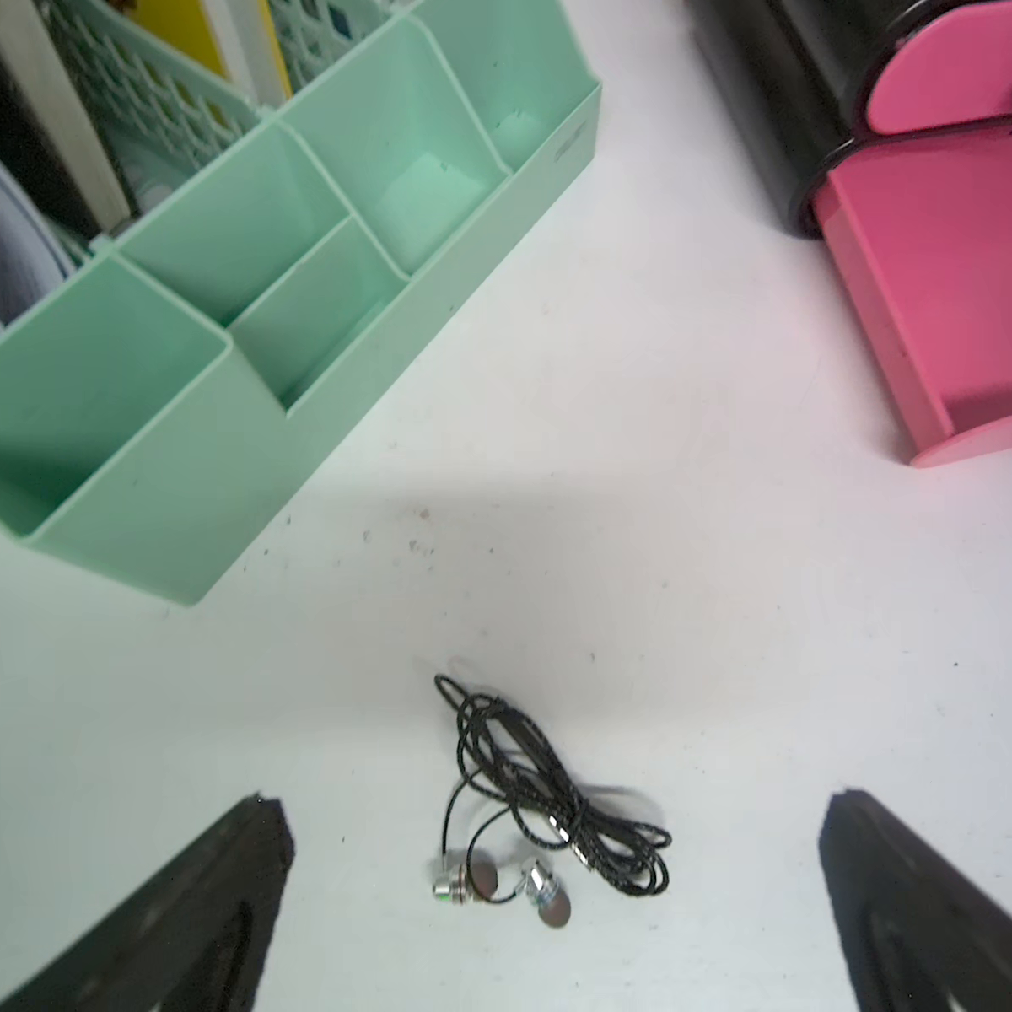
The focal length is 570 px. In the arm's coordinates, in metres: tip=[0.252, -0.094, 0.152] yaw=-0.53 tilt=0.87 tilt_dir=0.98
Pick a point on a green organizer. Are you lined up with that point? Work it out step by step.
Green organizer: at (104, 469)
Spot straight below the gripper: (533, 782)
Error right in the image ≈ -0.133 m
Error up in the image ≈ 0.084 m
Image right, in the arm's axes = (cos(yaw), sin(yaw)) = (cos(-0.53), sin(-0.53)) = (0.863, -0.506)
Image up, in the arm's axes = (-sin(yaw), cos(yaw)) = (0.506, 0.863)
Move = error right * image right + error up * image up = -0.133 * (0.863, -0.506) + 0.084 * (0.506, 0.863) = (-0.072, 0.140) m
Target = tip + move = (0.252, -0.094) + (-0.072, 0.140) = (0.180, 0.046) m
Distance to move = sqrt((-0.072)^2 + 0.140^2) = 0.157 m
Lined up (within 0.02 m)? 0.157 >= 0.02, so no
